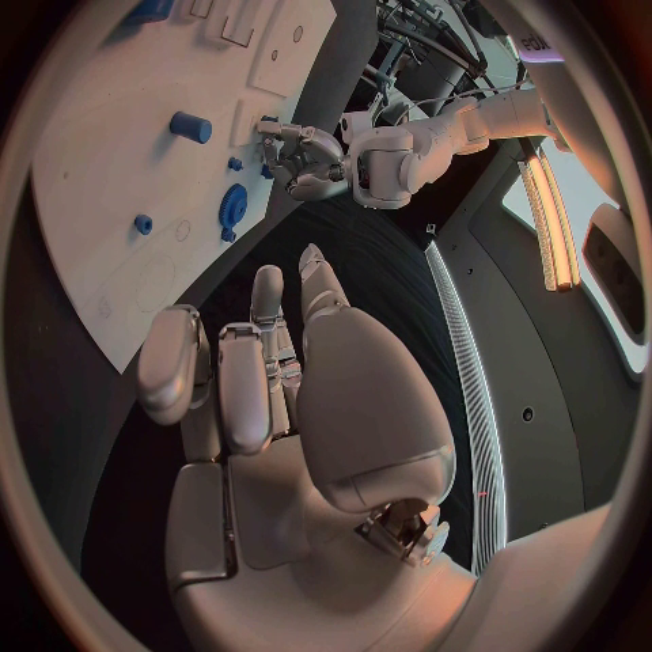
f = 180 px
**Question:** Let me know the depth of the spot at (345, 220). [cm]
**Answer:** approximately 166.6 centimetres

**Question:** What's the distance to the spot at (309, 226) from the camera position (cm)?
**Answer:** approximately 128.8 centimetres

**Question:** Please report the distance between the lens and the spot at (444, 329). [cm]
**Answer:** approximately 171.1 centimetres

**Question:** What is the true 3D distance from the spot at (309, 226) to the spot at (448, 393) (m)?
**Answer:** approximately 1.518 metres

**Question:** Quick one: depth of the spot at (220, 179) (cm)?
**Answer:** approximately 19.8 centimetres

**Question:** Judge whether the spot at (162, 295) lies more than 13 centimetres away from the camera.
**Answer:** yes

